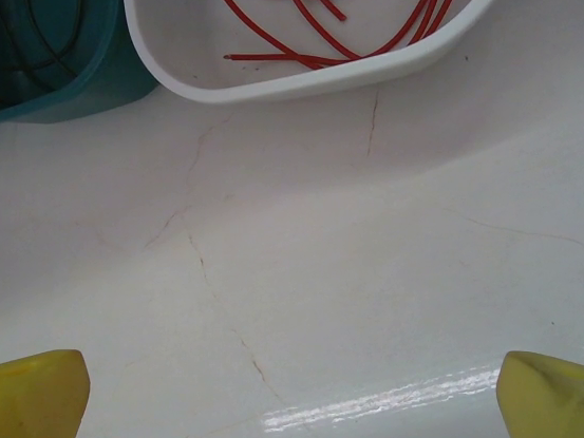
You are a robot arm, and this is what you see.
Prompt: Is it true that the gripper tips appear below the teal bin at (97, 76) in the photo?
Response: yes

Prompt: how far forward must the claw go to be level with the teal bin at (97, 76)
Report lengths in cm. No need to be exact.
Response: 14 cm

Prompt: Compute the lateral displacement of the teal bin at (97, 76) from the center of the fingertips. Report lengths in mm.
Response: left: 96 mm

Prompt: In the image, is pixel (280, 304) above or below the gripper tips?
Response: above

